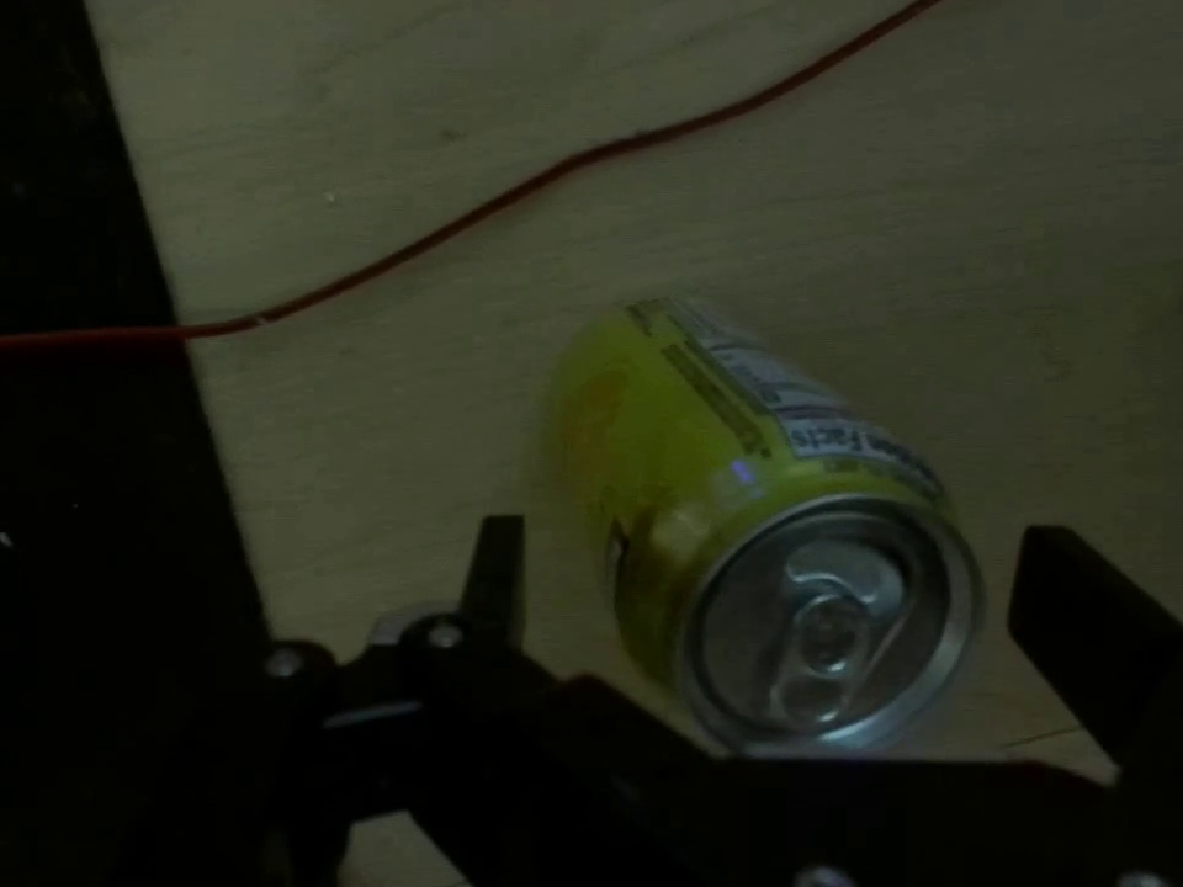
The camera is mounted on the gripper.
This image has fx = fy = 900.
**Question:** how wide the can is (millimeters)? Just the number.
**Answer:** 59

